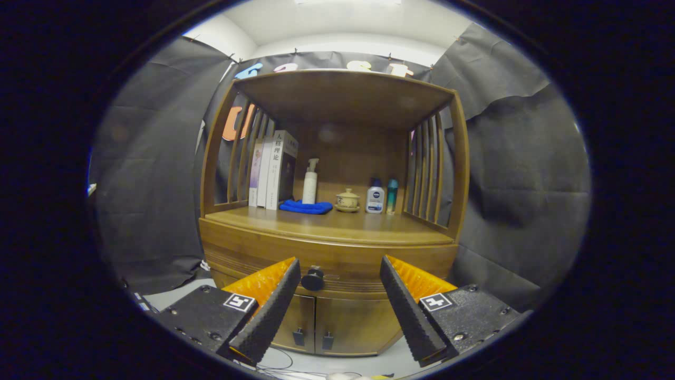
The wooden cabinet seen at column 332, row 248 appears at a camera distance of 0.26 m.
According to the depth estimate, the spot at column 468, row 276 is 0.60 m from the camera.
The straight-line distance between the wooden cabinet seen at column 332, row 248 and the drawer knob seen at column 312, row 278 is 0.07 m.
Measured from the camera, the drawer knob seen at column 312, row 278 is 0.23 m away.
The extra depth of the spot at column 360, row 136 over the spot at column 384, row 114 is 0.16 m.
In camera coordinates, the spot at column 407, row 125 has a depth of 0.54 m.
